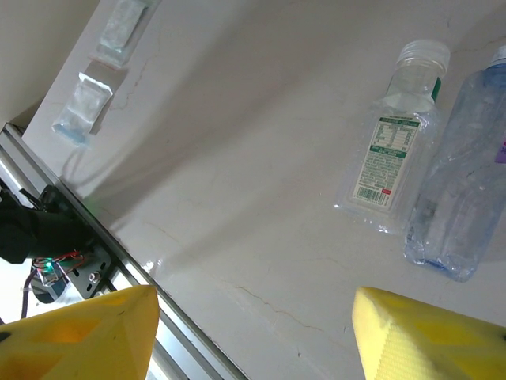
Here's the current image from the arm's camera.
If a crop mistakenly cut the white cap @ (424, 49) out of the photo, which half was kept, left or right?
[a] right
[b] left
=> [b] left
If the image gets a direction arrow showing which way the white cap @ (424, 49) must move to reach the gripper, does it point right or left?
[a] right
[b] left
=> [b] left
